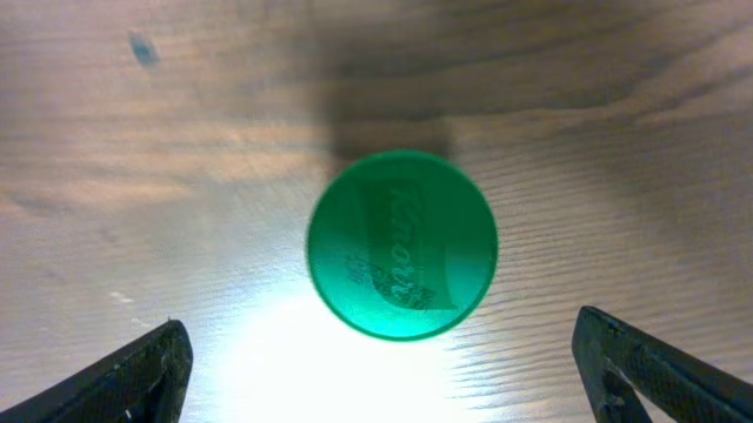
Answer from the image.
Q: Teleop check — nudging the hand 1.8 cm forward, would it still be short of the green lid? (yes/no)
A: yes
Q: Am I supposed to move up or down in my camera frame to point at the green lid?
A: up
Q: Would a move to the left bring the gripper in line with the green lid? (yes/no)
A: no
